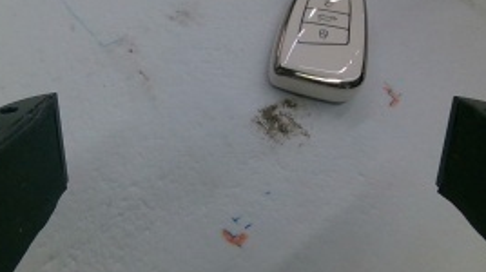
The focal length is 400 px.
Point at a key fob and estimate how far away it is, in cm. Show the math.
Location: (318, 66)
Opposite edges: (280, 31), (365, 50)
Span in pixels = sqrt((365 - 280)^2 + (50 - 31)^2) = 87 px
Real span ≈ 3.8 cm
Distance = focal length * real span / span in pixels = 400 * 3.8 / 87 = 17.5 cm
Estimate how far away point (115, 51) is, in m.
0.185
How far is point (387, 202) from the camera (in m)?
0.154
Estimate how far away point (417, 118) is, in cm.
17.6
